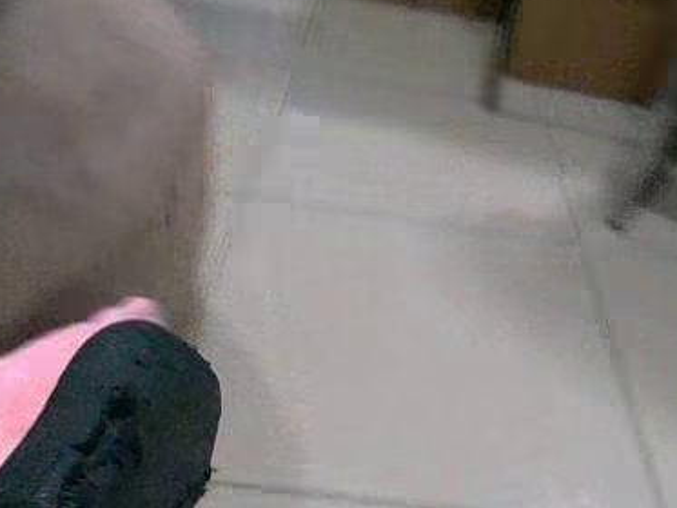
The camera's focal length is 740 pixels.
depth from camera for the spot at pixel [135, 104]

around 56.9 cm

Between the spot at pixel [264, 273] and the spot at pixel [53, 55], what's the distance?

around 50.3 cm

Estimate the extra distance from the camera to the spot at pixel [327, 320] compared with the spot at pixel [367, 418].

around 12.7 cm

